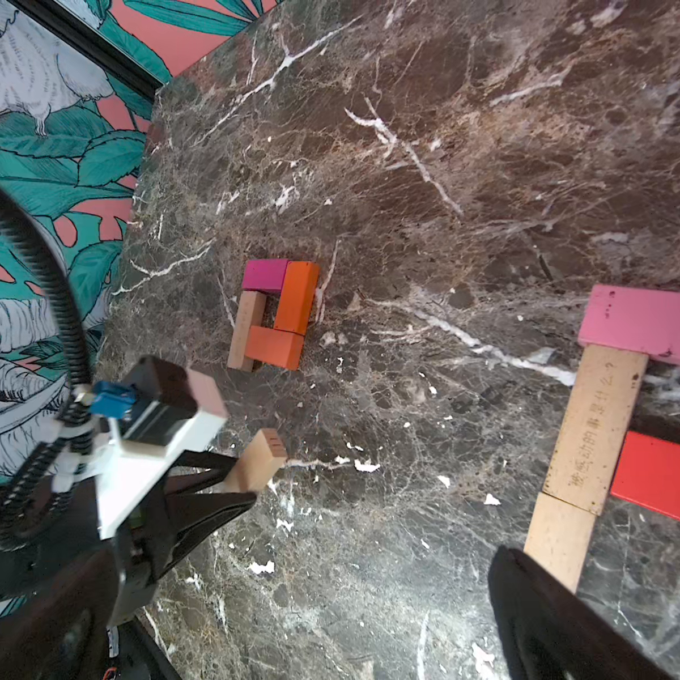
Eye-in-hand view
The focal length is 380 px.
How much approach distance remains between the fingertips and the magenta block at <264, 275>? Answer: 30.2 cm
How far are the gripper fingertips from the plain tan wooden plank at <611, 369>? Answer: 18.3 cm
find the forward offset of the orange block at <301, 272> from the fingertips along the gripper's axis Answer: 27.1 cm
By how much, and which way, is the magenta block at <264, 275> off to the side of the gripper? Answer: 3.6 cm left
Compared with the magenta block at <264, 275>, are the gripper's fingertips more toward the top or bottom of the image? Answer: bottom
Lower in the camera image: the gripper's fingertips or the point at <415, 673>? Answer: the point at <415, 673>
